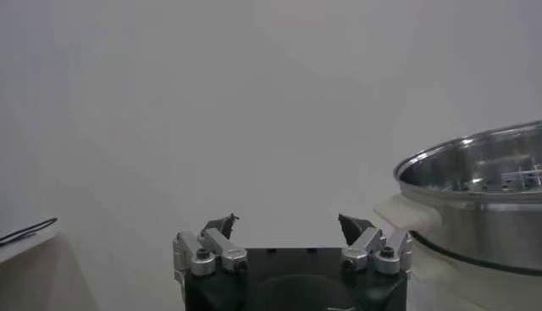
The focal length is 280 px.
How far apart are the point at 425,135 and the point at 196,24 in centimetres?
53.5

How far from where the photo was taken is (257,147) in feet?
1.93

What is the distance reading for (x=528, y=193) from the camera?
0.23m

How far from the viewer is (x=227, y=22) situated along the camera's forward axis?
0.55 meters

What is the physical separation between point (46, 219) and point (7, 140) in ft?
0.58

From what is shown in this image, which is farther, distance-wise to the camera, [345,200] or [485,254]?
[345,200]

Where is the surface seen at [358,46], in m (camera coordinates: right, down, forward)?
(0.177, -0.225, 0.569)

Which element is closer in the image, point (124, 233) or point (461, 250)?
point (461, 250)

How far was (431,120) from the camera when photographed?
60.2cm

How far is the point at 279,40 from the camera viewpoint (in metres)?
0.56

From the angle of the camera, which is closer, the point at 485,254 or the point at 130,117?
the point at 485,254

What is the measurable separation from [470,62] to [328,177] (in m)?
0.39

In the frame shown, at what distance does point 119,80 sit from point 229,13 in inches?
10.04

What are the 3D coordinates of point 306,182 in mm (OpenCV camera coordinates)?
(75, 57, 608)

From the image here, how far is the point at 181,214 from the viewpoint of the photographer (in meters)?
0.60

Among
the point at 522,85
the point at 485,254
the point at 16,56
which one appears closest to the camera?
the point at 485,254

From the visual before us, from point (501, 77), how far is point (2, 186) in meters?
1.08

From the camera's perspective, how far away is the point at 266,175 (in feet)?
1.97

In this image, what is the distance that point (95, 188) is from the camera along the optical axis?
583 mm

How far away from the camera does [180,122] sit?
1.875 ft

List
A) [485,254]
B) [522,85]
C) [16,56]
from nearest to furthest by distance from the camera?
1. [485,254]
2. [16,56]
3. [522,85]

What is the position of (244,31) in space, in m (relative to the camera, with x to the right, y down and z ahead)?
(-0.056, -0.249, 0.553)

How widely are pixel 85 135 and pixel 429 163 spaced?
0.65 meters
